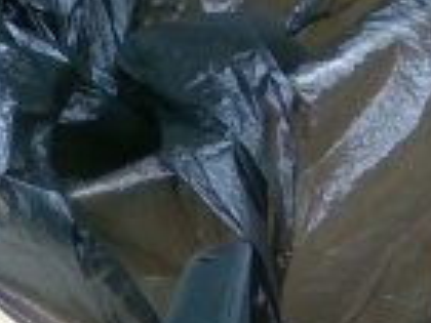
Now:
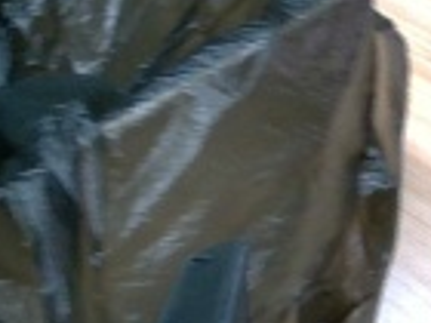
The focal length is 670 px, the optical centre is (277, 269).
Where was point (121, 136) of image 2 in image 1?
[319, 99]
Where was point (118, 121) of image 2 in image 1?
[316, 78]
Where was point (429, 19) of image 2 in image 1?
out of view
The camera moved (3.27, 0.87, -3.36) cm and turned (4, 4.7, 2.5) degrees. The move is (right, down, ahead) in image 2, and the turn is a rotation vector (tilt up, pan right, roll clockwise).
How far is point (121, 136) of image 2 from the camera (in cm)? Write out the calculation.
In image 1: (319, 99)
Lens distortion: small
With the camera's turn undone = (319, 99) rotated by (-4, -4.7, -2.5) degrees = (257, 148)
Shift in x = 257 - 121 = 136 px
Pixels from centre = 257 - 277 = -20 px
Depth = (focal length · move right - pixels from centre · move ahead) / shift = (670 · 3.27 - (-20) · (-3.36)) / 136 = (2190.9 - 67.2) / 136 = 2123.7 / 136 = 15.6 cm
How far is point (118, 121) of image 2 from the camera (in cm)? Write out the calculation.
In image 1: (316, 78)
Lens distortion: small
With the camera's turn undone = (316, 78) rotated by (-4, -4.7, -2.5) degrees = (254, 128)
Shift in x = 254 - 118 = 136 px
Pixels from centre = 254 - 277 = -23 px
Depth = (focal length · move right - pixels from centre · move ahead) / shift = (670 · 3.27 - (-23) · (-3.36)) / 136 = (2190.9 - 77.28) / 136 = 2113.62 / 136 = 15.5 cm
